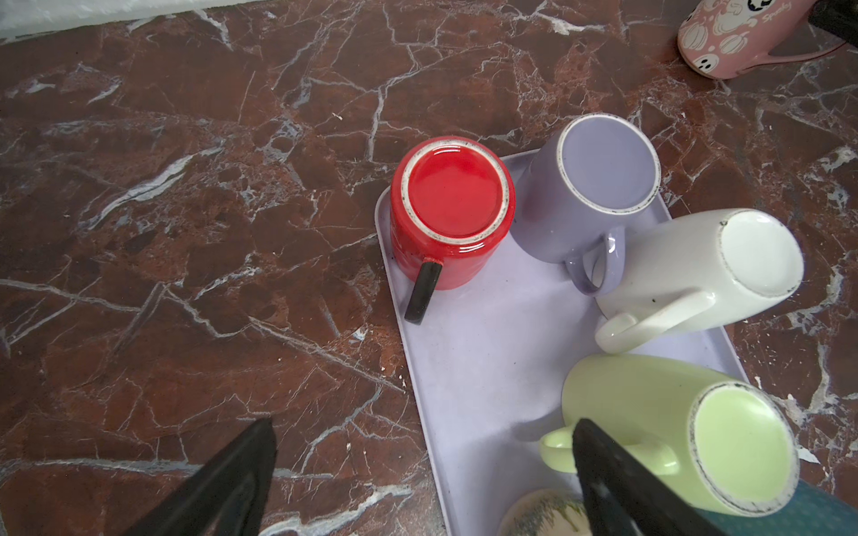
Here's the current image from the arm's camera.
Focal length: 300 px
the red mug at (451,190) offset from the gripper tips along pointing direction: 13.2cm
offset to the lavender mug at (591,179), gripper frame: Right 11.3cm, up 4.6cm, forward 14.2cm
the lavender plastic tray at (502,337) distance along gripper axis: 14.2cm
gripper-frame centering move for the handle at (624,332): Right 14.5cm, down 5.0cm
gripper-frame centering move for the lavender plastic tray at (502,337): Right 6.6cm, down 7.8cm
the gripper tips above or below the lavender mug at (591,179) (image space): Below
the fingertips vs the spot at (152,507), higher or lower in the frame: Higher
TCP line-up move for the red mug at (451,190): Right 1.8cm, up 4.2cm
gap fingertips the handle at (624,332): 19.1cm
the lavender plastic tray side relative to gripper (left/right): Right
